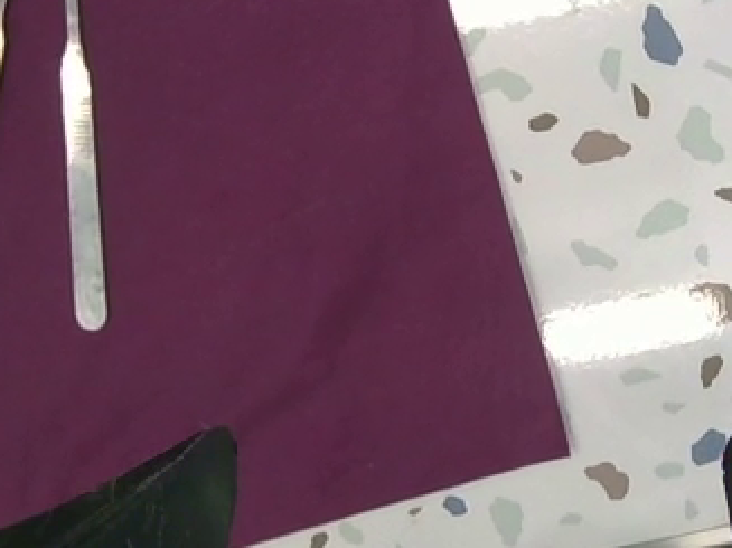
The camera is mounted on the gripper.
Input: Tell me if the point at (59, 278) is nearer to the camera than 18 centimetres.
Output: No
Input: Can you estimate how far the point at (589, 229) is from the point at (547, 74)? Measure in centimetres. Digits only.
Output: 5.8
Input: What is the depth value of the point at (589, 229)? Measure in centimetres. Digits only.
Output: 32.1
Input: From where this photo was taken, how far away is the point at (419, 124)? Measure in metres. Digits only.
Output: 0.320
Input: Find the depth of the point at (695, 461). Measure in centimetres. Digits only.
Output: 32.9
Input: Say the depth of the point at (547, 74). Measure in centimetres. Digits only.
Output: 31.6
